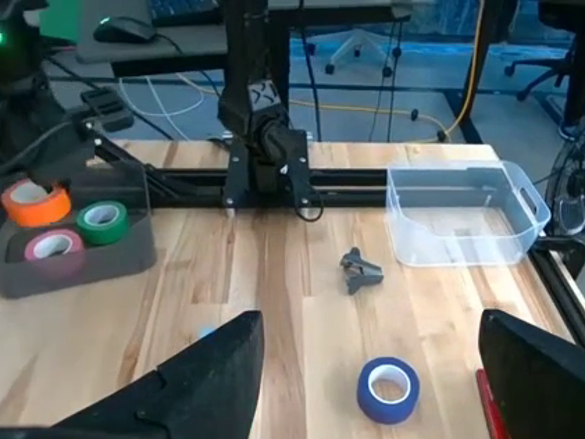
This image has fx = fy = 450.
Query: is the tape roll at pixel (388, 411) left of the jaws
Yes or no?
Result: No.
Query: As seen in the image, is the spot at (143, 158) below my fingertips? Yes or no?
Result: No.
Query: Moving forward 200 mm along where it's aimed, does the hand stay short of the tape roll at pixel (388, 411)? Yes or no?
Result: Yes.
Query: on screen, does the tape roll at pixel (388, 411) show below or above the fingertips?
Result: Below.
